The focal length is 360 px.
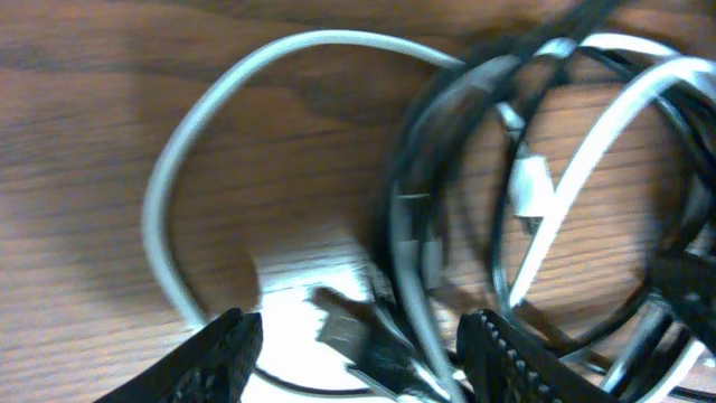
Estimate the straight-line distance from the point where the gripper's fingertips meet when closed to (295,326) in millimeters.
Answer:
21

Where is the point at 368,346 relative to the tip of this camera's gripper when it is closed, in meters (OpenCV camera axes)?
(0.003, 0.010, 0.016)

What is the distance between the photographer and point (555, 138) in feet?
0.343

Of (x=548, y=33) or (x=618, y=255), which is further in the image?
(x=618, y=255)

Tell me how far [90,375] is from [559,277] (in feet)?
0.467

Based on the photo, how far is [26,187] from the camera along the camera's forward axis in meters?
0.083

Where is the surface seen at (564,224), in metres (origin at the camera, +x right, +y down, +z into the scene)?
(0.064, 0.007, 0.113)

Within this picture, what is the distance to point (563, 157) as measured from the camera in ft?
0.350

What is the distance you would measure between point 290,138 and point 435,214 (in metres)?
0.045

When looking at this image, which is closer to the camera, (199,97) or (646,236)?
(199,97)

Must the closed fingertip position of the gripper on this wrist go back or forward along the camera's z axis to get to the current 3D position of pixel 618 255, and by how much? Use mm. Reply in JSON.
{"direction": "forward", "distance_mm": 25}

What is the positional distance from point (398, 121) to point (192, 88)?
5.0cm

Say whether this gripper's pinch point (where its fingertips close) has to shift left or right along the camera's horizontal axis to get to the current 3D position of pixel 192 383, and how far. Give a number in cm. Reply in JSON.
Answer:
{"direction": "left", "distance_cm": 2.9}

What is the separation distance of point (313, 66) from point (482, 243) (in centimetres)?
6.9

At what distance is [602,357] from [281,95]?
0.143 metres

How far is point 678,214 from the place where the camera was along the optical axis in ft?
0.395

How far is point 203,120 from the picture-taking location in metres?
0.086

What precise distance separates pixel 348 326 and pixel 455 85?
0.244 feet

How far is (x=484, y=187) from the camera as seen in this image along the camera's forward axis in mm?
104

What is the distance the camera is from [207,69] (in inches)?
3.29

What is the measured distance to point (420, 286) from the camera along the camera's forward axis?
4.18 inches

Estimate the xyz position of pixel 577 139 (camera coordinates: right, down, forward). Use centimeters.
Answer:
(6.4, -1.8, 10.6)

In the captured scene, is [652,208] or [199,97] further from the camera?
[652,208]

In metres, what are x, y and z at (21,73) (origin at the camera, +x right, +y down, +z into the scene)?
(-0.073, -0.028, 0.077)

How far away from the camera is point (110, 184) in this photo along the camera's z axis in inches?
3.40
